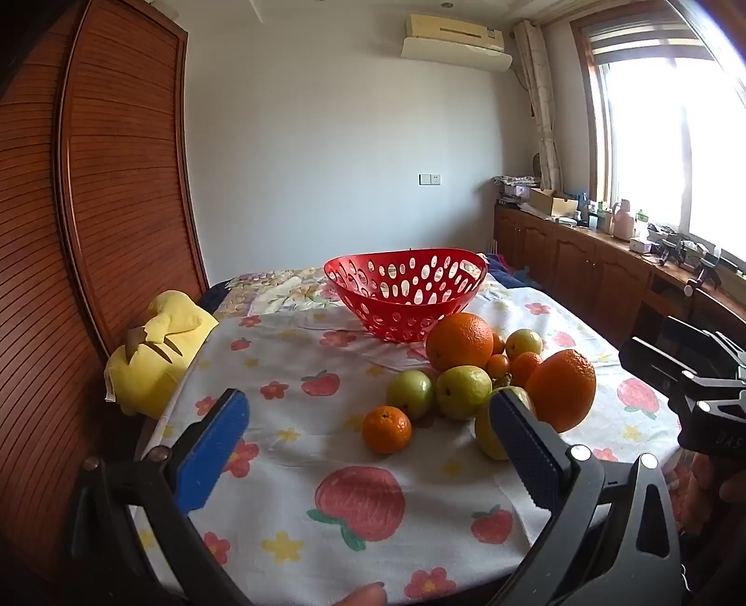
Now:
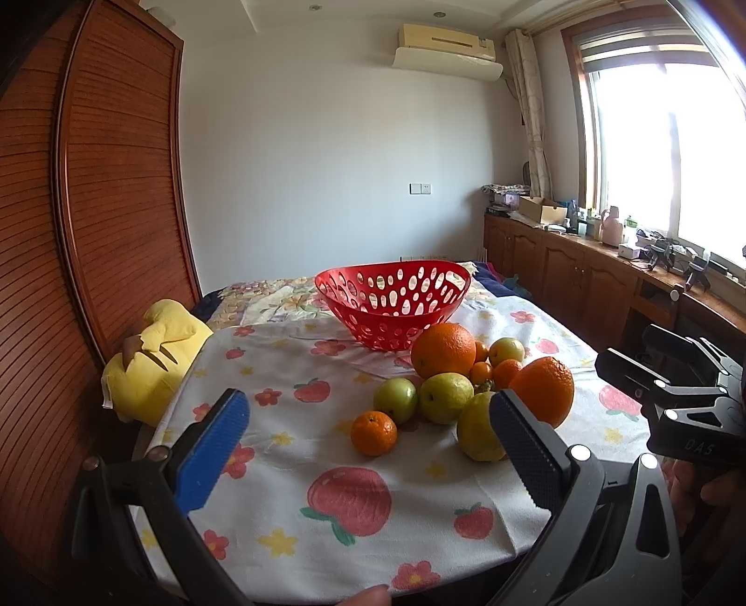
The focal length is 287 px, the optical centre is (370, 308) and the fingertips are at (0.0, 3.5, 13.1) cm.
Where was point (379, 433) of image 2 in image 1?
[393, 430]
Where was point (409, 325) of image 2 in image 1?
[422, 315]
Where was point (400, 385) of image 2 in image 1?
[415, 378]
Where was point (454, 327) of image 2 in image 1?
[471, 318]
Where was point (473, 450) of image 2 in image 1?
[492, 448]
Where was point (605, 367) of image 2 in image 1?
[631, 358]
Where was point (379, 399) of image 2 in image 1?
[393, 393]
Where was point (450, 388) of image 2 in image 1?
[468, 381]
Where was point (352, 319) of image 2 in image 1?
[364, 308]
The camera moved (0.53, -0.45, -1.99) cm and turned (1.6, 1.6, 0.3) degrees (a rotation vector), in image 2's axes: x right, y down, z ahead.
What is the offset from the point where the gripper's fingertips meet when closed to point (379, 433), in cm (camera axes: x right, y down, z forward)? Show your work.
Same point in image 1: (393, 430)
Lens distortion: small
With the camera's turn undone = (393, 430) rotated by (-1.6, -1.6, -0.3) degrees = (386, 439)
Parallax in x = 386 - 379 = 7 px, too small to triangulate
Depth by eye ~ 25.2 cm
Right of the camera ~ 0.8 cm
Down from the camera ~ 11.7 cm
Offset = (right, down, depth) - fingertips = (0.8, 11.7, 25.2) - (0.0, 3.5, 13.1) = (0.8, 8.2, 12.1) cm
Would closing now pinch that exact spot? no
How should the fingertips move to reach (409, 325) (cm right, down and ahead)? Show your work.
Same point in image 1: (422, 315)
Lens distortion: small
With the camera's turn undone = (422, 315) rotated by (-1.6, -1.6, -0.3) degrees = (414, 323)
Parallax in x = 414 - 409 = 5 px, too small to triangulate
Depth by eye ~ 36.4 cm
Right of the camera = (x - centre x) * depth / focal length = (409 - 370) * 36.4 / 287 = 4.9 cm
Down from the camera = (y - centre y) * depth / focal length = (325 - 308) * 36.4 / 287 = 2.2 cm
Offset = (right, down, depth) - fingertips = (4.9, 2.2, 36.4) - (0.0, 3.5, 13.1) = (4.9, -1.3, 23.3) cm
Would closing now pinch that exact spot? no
